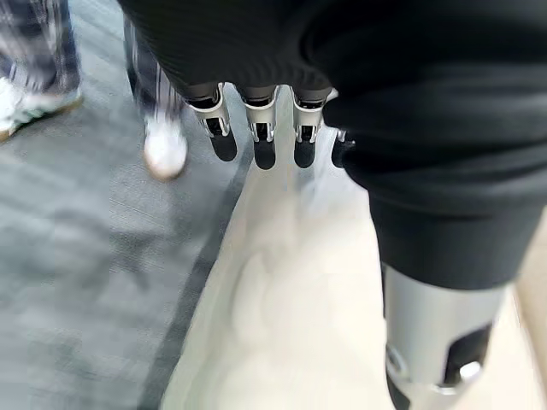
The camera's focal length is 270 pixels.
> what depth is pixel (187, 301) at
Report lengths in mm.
592
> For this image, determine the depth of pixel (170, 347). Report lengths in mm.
559
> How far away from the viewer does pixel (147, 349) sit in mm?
540
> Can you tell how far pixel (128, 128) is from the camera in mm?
618
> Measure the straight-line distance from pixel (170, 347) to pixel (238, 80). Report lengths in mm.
605
